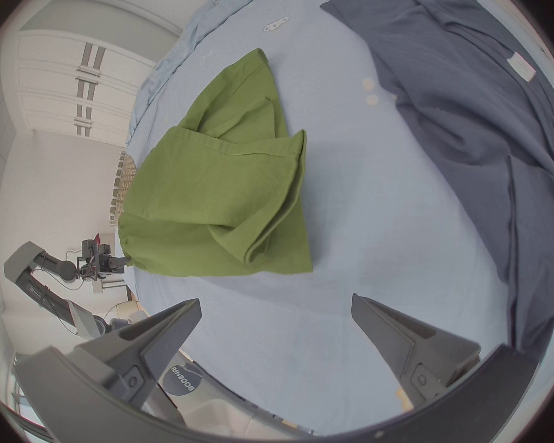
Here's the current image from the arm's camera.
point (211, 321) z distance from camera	18.2 centimetres
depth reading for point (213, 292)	18.1 centimetres
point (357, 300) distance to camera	8.3 centimetres
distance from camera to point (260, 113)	14.5 centimetres
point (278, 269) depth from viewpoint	12.5 centimetres
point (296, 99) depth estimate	13.4 centimetres
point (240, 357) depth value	15.4 centimetres
